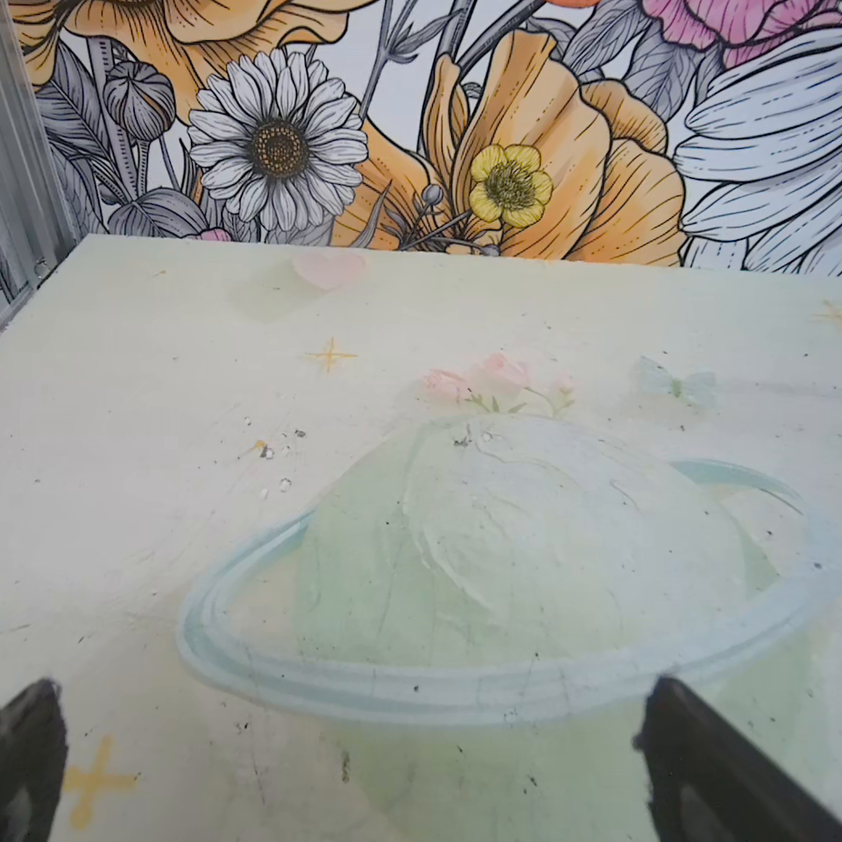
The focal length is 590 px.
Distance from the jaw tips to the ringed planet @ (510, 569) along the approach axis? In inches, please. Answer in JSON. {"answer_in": 4.8}
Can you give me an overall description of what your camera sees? A pale, scuffed surface printed with a pastel green planet and small decorations fills most of the view. Behind it is a bold floral pattern with orange, white, yellow and pink blooms. Two dark, blurry gripper tips show at the lower corners.
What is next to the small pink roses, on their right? A pale blue-green bow is printed to the right of the roses.
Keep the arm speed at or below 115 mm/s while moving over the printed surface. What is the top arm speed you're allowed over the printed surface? The arm speed limit is 115 mm/s.
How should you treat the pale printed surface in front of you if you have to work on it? Touch it lightly and avoid dragging the gripper tips across it, since it already has scuffs and marks.
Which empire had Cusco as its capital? The Inca Empire
